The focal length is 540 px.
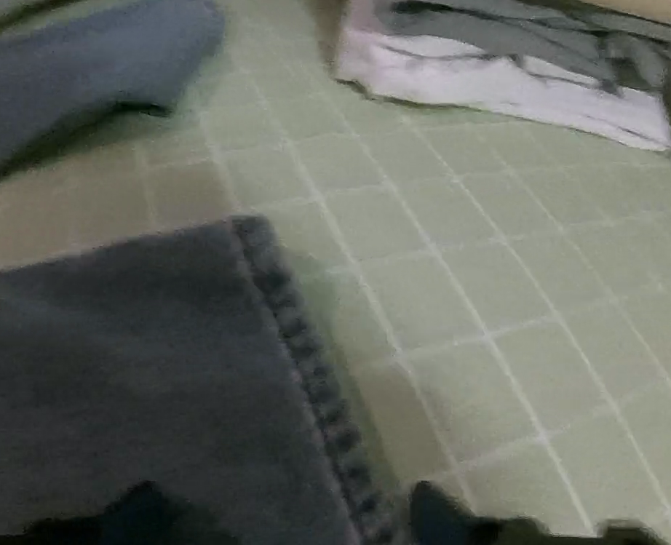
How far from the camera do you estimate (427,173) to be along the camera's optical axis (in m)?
0.265

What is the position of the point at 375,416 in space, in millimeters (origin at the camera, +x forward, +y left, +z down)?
(169, -13, 46)

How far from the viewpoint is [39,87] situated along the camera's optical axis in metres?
0.310

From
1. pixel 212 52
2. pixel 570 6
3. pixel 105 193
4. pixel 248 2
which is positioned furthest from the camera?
pixel 248 2

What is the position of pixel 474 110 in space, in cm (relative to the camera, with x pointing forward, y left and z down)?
(31.8, -8.6, -10.1)

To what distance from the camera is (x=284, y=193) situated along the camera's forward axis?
24.2 centimetres

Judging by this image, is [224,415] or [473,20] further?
[473,20]

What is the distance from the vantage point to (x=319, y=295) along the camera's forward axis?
0.202 m

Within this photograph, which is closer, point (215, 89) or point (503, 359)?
point (503, 359)

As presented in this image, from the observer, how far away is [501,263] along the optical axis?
226 millimetres

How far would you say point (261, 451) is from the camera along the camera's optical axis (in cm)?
14.6

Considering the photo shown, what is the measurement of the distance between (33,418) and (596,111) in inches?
13.93

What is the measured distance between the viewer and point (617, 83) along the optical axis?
0.312 metres

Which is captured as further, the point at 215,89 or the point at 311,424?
the point at 215,89

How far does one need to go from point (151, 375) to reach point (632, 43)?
0.322 meters

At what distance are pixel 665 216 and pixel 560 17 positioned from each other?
130 millimetres

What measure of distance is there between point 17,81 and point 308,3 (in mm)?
249

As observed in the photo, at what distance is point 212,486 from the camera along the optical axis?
137mm

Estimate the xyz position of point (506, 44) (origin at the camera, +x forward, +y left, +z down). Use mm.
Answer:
(287, -101, -136)

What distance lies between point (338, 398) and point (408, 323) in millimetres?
49

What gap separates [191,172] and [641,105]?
0.972ft

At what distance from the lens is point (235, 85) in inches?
12.38

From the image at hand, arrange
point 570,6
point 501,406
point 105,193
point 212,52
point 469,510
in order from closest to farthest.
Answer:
1. point 469,510
2. point 501,406
3. point 105,193
4. point 570,6
5. point 212,52
